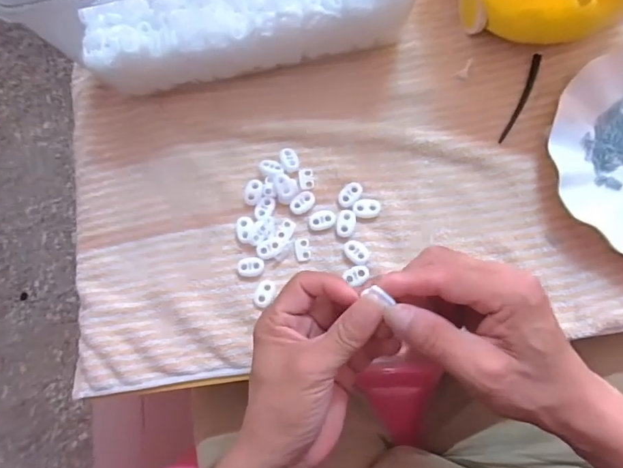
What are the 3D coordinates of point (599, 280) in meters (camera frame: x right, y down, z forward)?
(0.218, 0.036, 0.345)

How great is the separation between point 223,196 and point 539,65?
29.3 centimetres

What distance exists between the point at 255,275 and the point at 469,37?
0.280m

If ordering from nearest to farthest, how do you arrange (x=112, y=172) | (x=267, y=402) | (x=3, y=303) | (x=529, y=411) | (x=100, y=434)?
(x=529, y=411), (x=267, y=402), (x=112, y=172), (x=100, y=434), (x=3, y=303)

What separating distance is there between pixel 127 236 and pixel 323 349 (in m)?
0.217

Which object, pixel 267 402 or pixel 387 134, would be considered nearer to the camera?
pixel 267 402

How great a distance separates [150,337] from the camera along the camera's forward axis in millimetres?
366

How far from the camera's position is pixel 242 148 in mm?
400

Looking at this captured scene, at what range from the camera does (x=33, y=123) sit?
101.9 cm

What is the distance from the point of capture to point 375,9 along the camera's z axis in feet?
1.123

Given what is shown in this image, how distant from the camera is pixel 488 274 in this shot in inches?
9.84

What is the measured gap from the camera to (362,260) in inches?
14.19

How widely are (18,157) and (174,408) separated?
0.658 m

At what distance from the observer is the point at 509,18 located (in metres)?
0.365

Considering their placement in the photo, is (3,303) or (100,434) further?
(3,303)

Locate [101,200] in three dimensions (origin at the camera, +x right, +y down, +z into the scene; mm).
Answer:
(-187, -30, 398)

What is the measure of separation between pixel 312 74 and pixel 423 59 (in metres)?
0.099

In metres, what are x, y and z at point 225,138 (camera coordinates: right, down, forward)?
(-0.076, -0.084, 0.402)

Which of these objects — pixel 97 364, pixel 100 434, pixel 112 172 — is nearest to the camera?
pixel 97 364

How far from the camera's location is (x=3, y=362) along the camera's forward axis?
884 mm

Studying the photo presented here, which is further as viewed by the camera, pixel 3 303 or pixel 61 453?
pixel 3 303

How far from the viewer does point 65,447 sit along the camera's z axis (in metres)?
0.826

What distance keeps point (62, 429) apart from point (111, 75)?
2.456 feet
